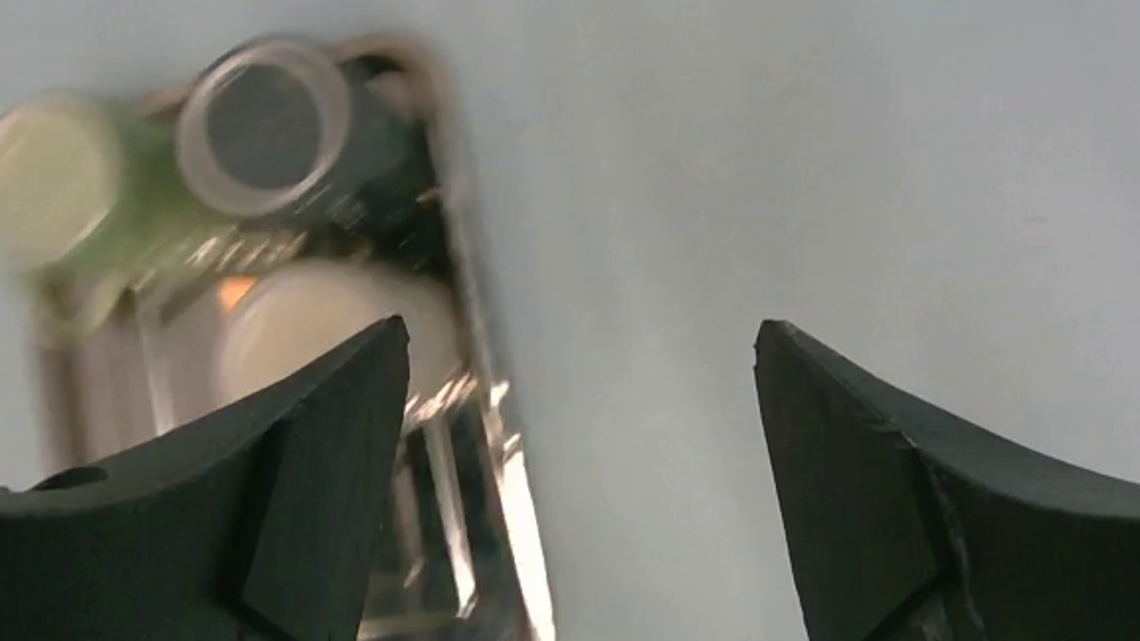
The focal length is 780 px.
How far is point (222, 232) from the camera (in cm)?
40.9
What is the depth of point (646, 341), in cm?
39.0
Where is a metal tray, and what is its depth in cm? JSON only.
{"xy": [456, 630], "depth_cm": 39.3}
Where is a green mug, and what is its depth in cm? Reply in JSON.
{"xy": [92, 216], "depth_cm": 33.7}
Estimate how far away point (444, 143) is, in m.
0.40
